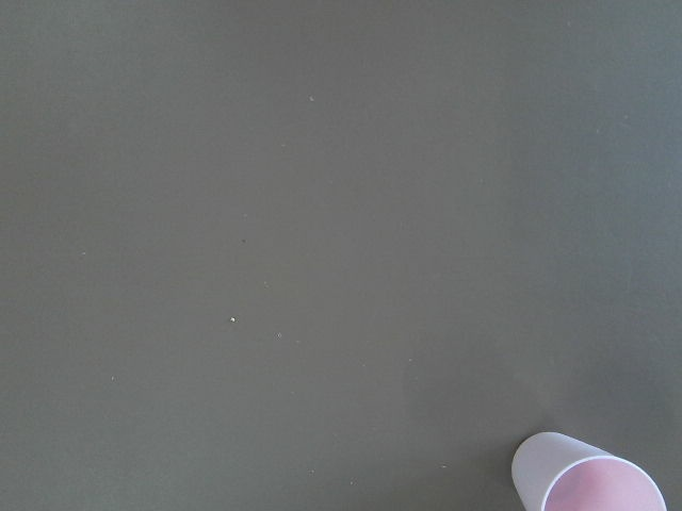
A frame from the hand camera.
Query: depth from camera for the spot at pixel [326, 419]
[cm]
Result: approximately 37.6cm
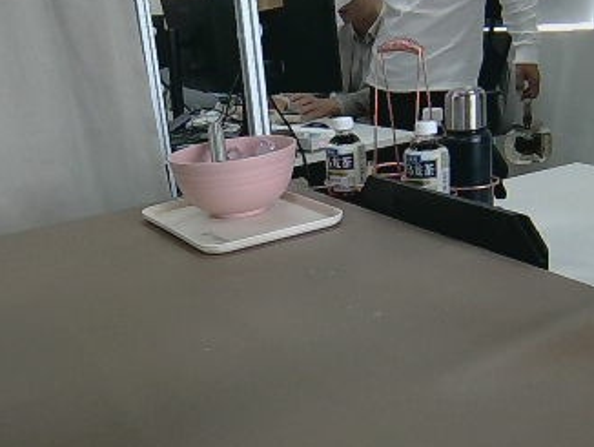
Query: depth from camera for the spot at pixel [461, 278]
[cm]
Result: approximately 93.1cm
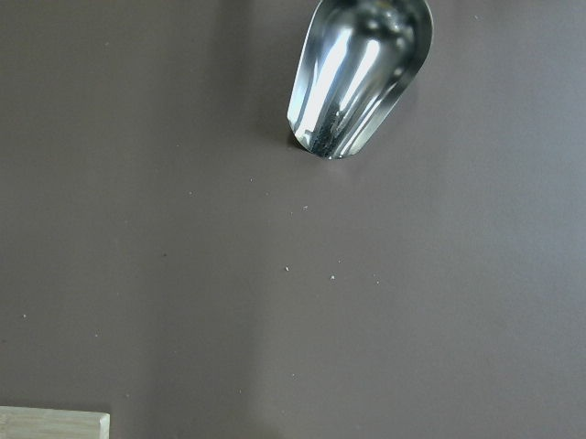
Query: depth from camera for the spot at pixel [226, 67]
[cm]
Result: approximately 37.8cm
